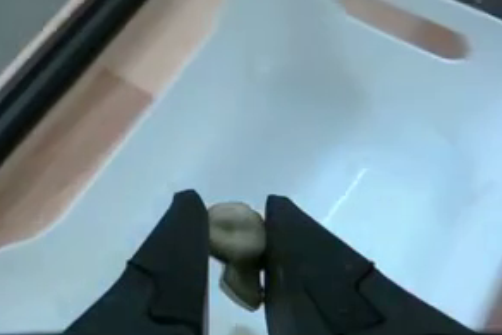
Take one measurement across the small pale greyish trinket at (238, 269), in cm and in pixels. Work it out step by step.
Physical size ≈ 2.0 cm
Endpoints: (235, 201), (241, 306)
Size in pixels = √((241 − 235)² + (306 − 201)²) = 105 px
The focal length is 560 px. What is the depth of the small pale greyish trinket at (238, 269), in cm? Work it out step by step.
Depth = focal length × physical size / size in pixels = 560 × 2.0 / 105 = 10.7 cm
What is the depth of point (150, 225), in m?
0.26
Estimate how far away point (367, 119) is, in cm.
27.0
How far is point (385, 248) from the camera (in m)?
0.24
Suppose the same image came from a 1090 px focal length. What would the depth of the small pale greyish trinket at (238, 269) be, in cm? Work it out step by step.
Depth = focal length × physical size / size in pixels = 1090 × 2.0 / 105 = 20.8 cm
